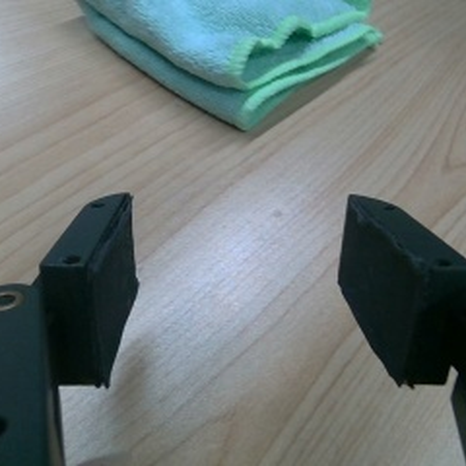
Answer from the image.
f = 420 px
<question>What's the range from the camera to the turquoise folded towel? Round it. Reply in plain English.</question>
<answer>Roughly 0.17 metres.</answer>
